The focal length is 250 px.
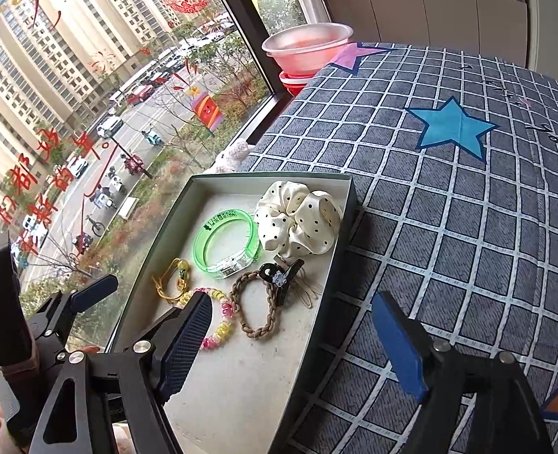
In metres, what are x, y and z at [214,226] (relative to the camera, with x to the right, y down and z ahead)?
(-0.074, -0.001, 0.283)

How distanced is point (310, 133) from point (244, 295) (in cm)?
22.4

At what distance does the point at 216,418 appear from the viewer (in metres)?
0.172

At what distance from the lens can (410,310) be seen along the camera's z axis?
0.168 meters

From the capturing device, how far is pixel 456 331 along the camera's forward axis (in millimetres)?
143

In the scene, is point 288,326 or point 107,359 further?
point 288,326

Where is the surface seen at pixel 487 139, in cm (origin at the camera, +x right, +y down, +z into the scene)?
(24.7, -10.7, 21.0)

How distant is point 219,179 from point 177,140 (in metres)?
0.716

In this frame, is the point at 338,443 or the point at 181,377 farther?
the point at 338,443

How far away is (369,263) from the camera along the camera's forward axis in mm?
202

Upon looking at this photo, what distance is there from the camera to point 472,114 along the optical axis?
0.236 meters

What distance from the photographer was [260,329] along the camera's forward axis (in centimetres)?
19.7

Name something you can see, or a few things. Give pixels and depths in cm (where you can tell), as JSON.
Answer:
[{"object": "shallow box", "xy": [339, 245], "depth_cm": 19.4}, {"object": "green bangle", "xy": [224, 241]}, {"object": "white dotted scrunchie", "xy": [298, 220], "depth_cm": 19.5}]

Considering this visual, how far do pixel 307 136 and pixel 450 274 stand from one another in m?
0.243

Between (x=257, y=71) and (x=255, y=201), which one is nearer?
(x=255, y=201)

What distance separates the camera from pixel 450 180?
20.7 cm

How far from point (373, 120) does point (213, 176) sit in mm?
217

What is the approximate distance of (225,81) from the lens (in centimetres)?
96.2
